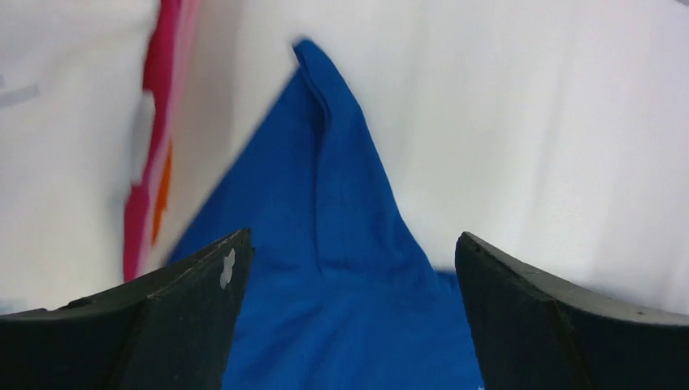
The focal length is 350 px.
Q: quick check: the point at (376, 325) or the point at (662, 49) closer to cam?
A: The point at (376, 325)
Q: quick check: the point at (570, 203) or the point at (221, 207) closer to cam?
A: The point at (221, 207)
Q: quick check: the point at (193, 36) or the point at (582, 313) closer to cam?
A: The point at (582, 313)
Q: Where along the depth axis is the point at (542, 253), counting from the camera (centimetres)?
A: About 31.8 cm
